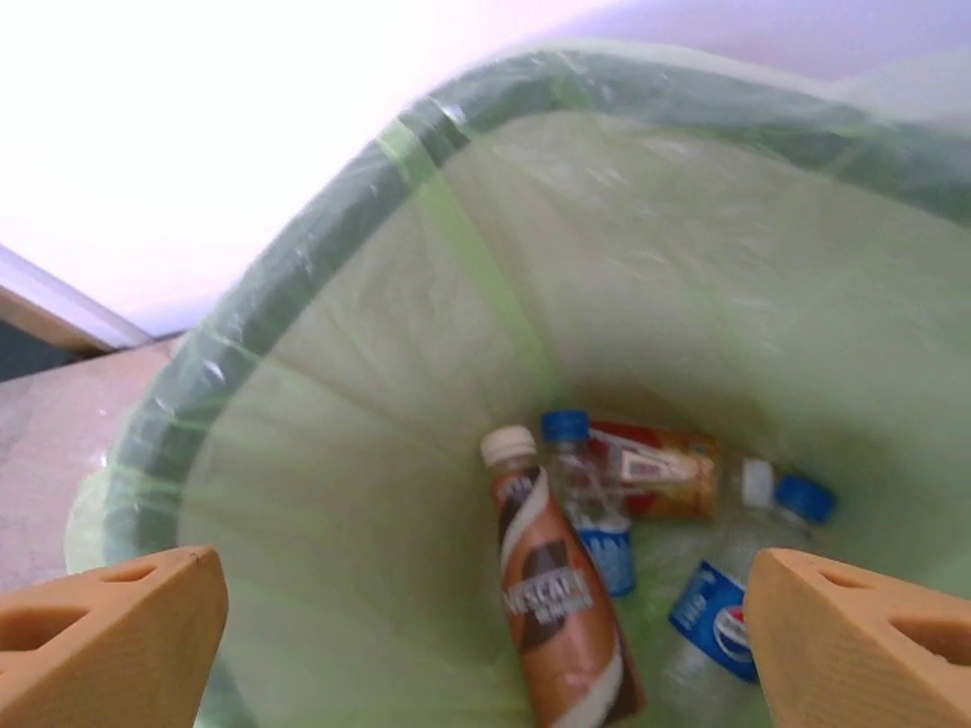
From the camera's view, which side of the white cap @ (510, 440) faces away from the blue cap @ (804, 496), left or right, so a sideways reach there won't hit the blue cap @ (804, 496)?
left
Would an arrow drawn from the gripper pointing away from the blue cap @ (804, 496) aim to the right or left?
left
